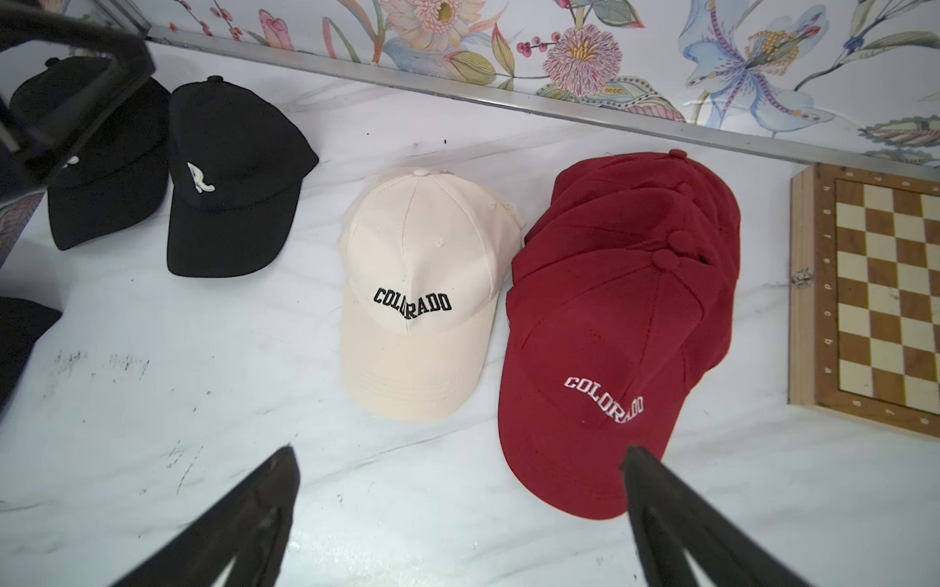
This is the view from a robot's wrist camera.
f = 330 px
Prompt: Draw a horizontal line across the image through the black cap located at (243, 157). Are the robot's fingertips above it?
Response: no

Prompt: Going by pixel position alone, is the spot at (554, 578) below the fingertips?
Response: yes

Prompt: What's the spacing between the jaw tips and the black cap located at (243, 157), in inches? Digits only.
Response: 15.9

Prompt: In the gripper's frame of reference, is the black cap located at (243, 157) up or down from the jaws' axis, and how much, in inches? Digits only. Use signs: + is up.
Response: 1.5

